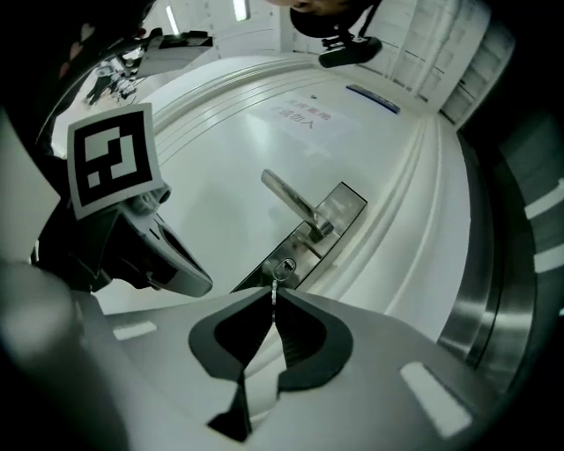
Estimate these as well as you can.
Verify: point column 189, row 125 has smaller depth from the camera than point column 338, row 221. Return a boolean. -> false
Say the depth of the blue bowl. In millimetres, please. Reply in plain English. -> This photo doesn't show any blue bowl.
